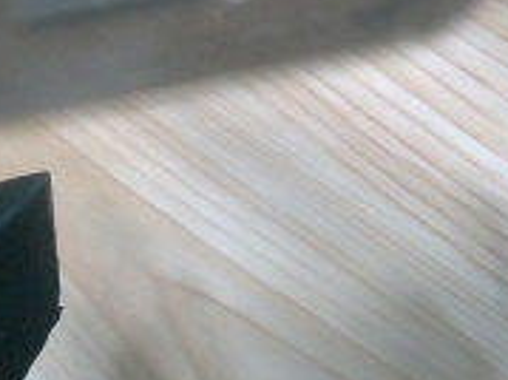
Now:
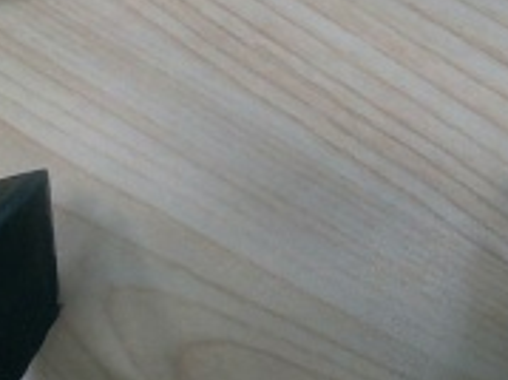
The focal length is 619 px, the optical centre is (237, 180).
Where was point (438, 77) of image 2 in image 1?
out of view
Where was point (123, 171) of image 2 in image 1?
[283, 275]
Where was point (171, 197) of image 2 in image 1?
[328, 303]
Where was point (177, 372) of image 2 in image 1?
out of view
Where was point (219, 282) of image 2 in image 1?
out of view
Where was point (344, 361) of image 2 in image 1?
out of view
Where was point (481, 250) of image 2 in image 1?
out of view
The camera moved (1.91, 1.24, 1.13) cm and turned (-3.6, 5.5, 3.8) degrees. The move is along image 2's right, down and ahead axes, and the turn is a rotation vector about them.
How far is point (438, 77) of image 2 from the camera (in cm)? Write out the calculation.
In image 1: out of view, so can't triangulate
Estimated depth ≈ 12.2 cm
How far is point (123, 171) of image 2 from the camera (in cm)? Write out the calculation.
In image 1: (283, 275)
Lens distortion: small
Without the rotation = (283, 275) rotated by (3.6, -5.5, -3.8) degrees = (228, 234)
Disparity in x = 228 − 123 = 105 px
Pixels from centre = 228 − 237 = -9 px
Depth = (focal length × move right − pixels from centre × move ahead) ÷ disparity = (619 × 1.91 − (-9) × 1.13) ÷ 105 = (1182.29 − (-10.17)) ÷ 105 = 1192.46 ÷ 105 = 11.4 cm
